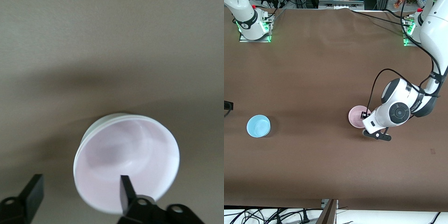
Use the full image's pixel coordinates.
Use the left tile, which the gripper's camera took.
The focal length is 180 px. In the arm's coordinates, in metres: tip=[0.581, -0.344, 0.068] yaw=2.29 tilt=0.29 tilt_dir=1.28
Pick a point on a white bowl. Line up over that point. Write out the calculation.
White bowl: pixel (90, 132)
Spot straight below the gripper: (78, 159)
Gap right in the picture ≈ 0.017 m
Gap up in the picture ≈ 0.024 m
Picture right, in the arm's axes = (cos(yaw), sin(yaw)) = (cos(2.29), sin(2.29)) = (-0.659, 0.752)
Picture up, in the arm's axes = (-sin(yaw), cos(yaw)) = (-0.752, -0.659)
Move = gap right · picture right + gap up · picture up = 0.017 · (-0.659, 0.752) + 0.024 · (-0.752, -0.659) = (-0.029, -0.003) m
Target = tip + move = (0.581, -0.344) + (-0.029, -0.003) = (0.552, -0.347) m
Distance to move = √((-0.029)² + (-0.003)²) = 0.029 m
Lined up before the move (within 0.02 m)? 0.029 ≥ 0.02, so no
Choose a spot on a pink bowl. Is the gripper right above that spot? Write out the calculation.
Pink bowl: pixel (128, 163)
Spot straight below the gripper: (78, 159)
Gap right in the picture ≈ 0.073 m
Gap up in the picture ≈ -0.039 m
Picture right, in the arm's axes = (cos(yaw), sin(yaw)) = (cos(2.29), sin(2.29)) = (-0.659, 0.752)
Picture up, in the arm's axes = (-sin(yaw), cos(yaw)) = (-0.752, -0.659)
Move = gap right · picture right + gap up · picture up = 0.073 · (-0.659, 0.752) + (-0.039) · (-0.752, -0.659) = (-0.019, 0.081) m
Target = tip + move = (0.581, -0.344) + (-0.019, 0.081) = (0.562, -0.263) m
Distance to move = √((-0.019)² + 0.081²) = 0.083 m
Lined up (within 0.02 m)? 0.083 ≥ 0.02, so no
